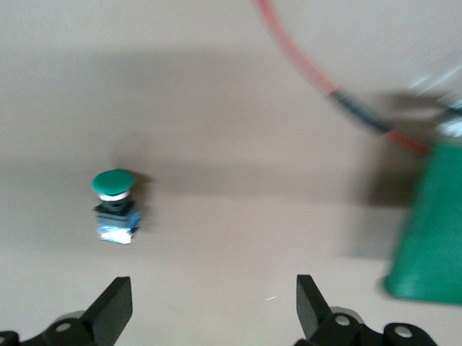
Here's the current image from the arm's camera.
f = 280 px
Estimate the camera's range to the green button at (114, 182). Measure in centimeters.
27.8 centimeters, roughly.
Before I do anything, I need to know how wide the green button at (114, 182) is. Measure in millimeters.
It measures about 38 millimeters.
